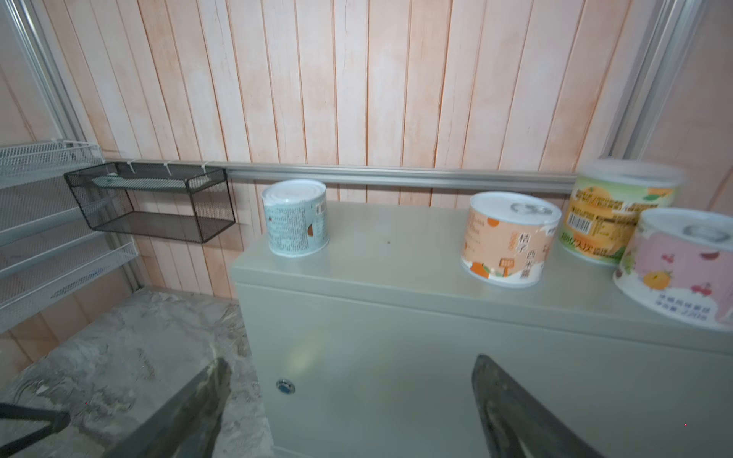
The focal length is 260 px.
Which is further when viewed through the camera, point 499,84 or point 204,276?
point 204,276

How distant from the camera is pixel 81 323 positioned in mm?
730

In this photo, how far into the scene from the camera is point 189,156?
646mm

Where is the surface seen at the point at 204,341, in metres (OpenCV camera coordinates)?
(-0.359, 0.272, 0.637)

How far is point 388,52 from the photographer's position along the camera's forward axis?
470 mm

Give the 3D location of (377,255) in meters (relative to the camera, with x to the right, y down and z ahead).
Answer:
(0.032, 0.033, 0.289)

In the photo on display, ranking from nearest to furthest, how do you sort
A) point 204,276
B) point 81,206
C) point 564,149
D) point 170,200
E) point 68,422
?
1. point 68,422
2. point 564,149
3. point 81,206
4. point 170,200
5. point 204,276

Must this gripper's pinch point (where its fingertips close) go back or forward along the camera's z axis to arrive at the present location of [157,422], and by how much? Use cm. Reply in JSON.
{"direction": "back", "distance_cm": 3.0}

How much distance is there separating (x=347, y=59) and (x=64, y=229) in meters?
0.773

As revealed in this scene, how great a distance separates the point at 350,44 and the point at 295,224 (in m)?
0.384

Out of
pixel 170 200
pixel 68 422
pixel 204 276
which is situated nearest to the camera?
pixel 68 422

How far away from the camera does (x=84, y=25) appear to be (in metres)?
0.572

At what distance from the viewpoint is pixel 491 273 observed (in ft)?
0.787

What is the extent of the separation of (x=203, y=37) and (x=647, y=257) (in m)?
0.743

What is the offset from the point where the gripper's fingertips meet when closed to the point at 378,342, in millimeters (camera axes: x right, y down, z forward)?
(33, 68, 179)

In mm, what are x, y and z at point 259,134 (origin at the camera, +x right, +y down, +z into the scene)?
(-206, -193, 588)

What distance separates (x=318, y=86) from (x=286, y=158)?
0.163 metres

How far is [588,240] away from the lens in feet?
0.870

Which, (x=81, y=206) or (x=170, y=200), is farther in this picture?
(x=170, y=200)

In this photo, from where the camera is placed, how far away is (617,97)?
40.6 cm

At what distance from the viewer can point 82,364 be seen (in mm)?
587

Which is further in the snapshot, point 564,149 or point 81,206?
point 81,206

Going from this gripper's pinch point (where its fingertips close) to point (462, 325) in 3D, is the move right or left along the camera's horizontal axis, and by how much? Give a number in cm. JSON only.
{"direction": "right", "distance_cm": 10.8}

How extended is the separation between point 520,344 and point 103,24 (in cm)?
92.9

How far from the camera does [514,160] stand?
48.1 centimetres

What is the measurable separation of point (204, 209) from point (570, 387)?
783mm

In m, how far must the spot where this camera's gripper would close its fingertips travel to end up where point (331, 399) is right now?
0.290
